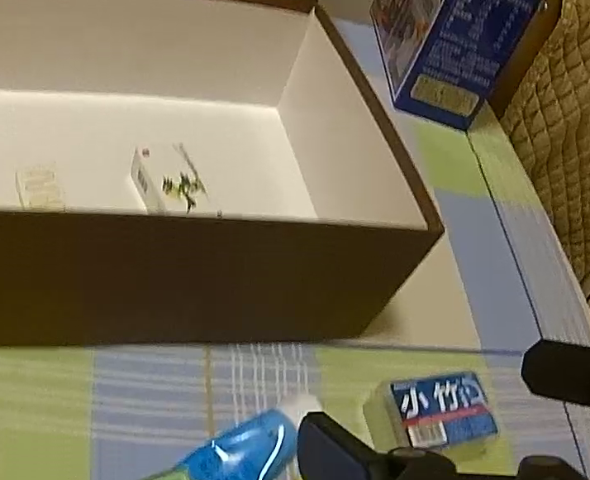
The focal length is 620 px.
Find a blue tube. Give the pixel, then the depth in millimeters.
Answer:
(242, 460), 320 millimeters

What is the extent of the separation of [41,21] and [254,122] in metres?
0.203

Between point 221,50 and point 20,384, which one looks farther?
point 221,50

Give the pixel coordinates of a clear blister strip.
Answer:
(41, 187)

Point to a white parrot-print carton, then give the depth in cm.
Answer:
[172,180], 41.9 cm

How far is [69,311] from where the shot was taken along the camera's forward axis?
0.313 m

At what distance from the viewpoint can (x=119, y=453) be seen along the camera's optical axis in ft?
1.029

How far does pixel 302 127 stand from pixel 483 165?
230 mm

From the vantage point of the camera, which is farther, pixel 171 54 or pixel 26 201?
pixel 171 54

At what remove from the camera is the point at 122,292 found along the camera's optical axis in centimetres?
31.2

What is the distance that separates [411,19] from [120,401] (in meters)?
0.498

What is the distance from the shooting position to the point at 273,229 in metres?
0.302

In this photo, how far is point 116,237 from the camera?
0.904 ft

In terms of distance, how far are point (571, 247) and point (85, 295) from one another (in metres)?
0.946

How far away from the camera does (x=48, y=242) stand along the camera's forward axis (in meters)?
0.266

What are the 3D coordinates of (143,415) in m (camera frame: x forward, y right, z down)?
(0.334, -0.084, 0.100)

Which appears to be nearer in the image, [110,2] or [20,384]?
[20,384]

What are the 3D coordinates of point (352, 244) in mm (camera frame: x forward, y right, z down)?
(329, 31, 2)

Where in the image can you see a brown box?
[114, 278]

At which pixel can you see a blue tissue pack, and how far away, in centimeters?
(440, 415), 37.0 centimeters

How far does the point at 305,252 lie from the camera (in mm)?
325

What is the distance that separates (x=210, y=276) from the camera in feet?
1.049
